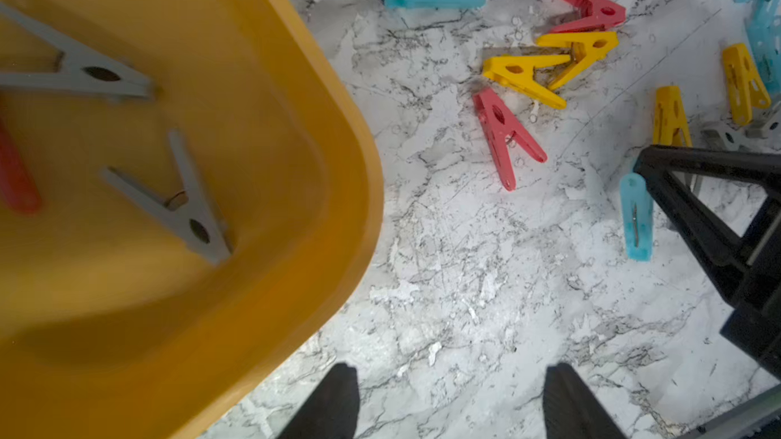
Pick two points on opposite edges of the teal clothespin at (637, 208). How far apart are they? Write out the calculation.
Real span ≈ 5.3 cm
Edge pixels: (634, 173), (643, 260)
Span in the image = √((643 − 634)² + (260 − 173)²) = 87 px
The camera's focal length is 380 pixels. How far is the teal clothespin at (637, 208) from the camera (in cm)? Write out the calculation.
Distance from the camera = focal length × real span / span in the image = 380 × 5.3 / 87 = 23.1 cm
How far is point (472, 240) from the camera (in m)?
0.213
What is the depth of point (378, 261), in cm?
19.5
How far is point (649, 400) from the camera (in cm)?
26.4
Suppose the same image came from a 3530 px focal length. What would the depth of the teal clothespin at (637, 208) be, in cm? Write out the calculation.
Distance from the camera = focal length × real span / span in the image = 3530 × 5.3 / 87 = 215.0 cm
